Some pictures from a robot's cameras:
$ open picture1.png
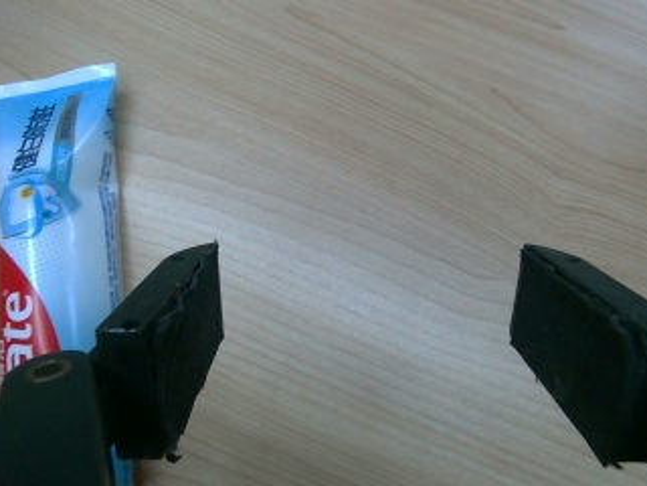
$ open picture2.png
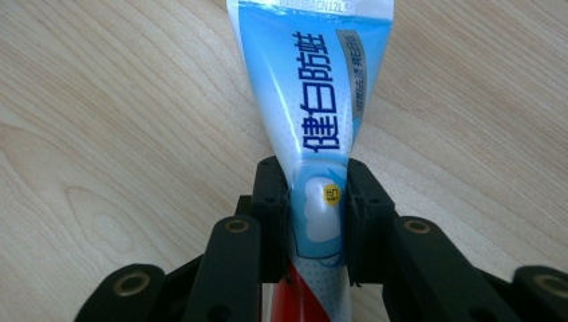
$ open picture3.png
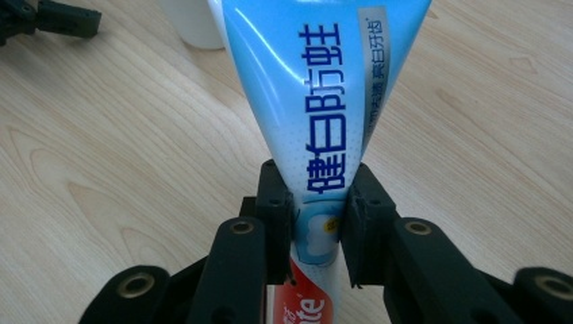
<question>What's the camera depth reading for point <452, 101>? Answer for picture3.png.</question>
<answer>From the lens, point <452, 101> is about 22 cm away.</answer>
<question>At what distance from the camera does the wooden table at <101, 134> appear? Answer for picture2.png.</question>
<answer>The distance between the lens and the wooden table at <101, 134> is 14 cm.</answer>
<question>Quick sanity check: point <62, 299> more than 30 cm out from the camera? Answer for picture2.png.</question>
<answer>no</answer>
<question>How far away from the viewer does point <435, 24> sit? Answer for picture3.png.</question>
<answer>Point <435, 24> lies at roughly 23 cm from the camera.</answer>
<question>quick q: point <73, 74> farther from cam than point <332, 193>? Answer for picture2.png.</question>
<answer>yes</answer>
